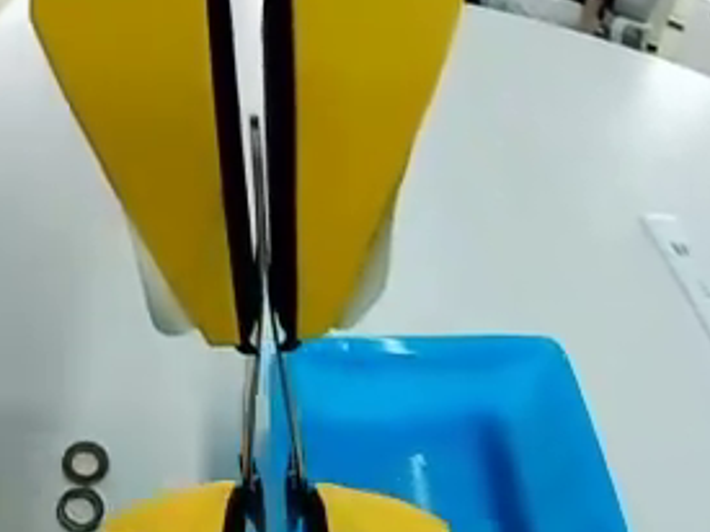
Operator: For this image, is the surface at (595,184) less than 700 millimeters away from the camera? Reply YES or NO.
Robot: YES.
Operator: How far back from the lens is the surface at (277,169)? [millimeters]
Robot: 63 millimeters.
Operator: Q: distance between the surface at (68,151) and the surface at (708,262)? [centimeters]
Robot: 49 centimeters.
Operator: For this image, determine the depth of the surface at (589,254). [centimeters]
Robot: 36 centimeters.
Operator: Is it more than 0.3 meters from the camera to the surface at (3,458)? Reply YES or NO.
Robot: NO.
